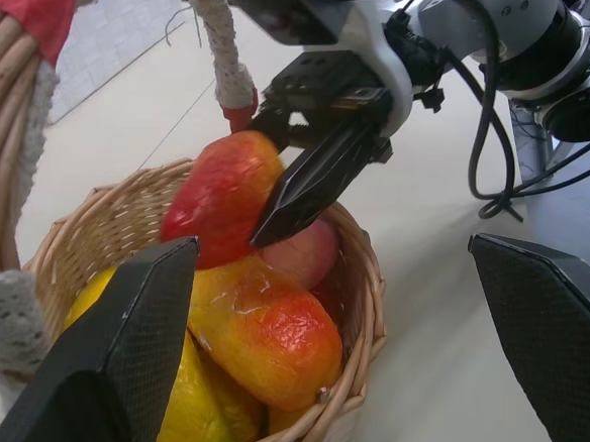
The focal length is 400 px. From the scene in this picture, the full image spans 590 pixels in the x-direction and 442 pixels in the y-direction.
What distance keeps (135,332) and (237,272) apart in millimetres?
145

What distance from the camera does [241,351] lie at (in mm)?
181

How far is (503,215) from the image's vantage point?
37.7 cm

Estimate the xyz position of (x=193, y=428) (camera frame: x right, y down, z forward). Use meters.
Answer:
(-0.049, 0.100, 0.191)

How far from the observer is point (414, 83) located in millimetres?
206

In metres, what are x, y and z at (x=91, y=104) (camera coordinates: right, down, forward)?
(-0.273, -0.157, 0.527)

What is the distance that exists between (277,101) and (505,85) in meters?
0.168

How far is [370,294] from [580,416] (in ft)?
0.476

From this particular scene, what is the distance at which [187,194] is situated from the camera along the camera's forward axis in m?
0.165

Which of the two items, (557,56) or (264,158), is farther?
(557,56)

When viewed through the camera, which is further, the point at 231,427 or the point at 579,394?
the point at 231,427

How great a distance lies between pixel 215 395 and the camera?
0.657 feet

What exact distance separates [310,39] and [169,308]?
0.459ft

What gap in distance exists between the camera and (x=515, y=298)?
8.3 cm

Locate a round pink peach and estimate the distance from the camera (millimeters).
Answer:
[308, 259], 253 millimeters

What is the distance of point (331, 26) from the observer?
16.0 centimetres

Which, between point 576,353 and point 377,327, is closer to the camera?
point 576,353

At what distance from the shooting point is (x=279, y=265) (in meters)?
0.251
